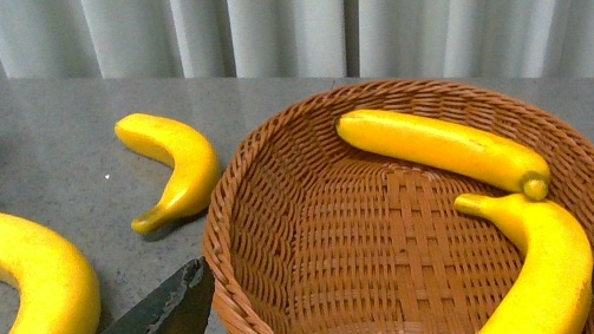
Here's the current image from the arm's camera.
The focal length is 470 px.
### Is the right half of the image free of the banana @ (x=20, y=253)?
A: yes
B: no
A

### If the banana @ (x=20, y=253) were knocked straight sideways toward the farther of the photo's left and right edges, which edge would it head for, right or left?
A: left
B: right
B

